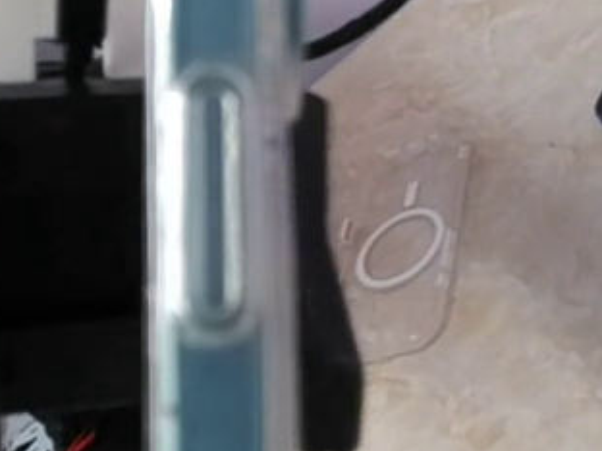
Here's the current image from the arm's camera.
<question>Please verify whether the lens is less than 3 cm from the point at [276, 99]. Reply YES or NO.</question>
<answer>NO.</answer>
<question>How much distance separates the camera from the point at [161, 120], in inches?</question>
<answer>2.8 in.</answer>
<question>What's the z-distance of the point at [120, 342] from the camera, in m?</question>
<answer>0.195 m.</answer>
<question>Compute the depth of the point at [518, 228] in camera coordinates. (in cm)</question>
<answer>47.9 cm.</answer>
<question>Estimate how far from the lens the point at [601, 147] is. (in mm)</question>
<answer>479 mm.</answer>
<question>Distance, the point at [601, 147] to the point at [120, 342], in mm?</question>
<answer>344 mm.</answer>
